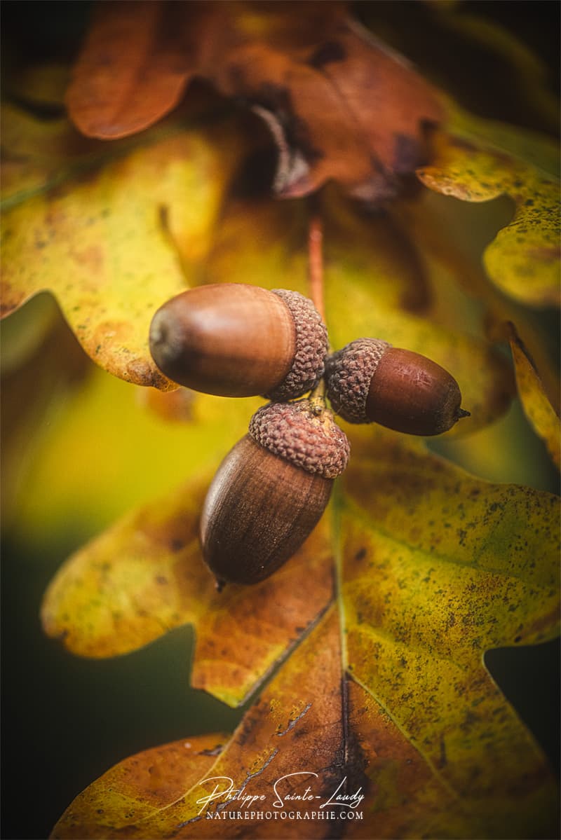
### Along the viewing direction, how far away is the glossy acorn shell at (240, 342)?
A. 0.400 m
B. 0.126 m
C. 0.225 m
B

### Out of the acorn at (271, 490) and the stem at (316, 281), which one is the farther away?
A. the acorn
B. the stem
B

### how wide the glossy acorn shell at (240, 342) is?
0.016 m

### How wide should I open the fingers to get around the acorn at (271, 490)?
0.017 m

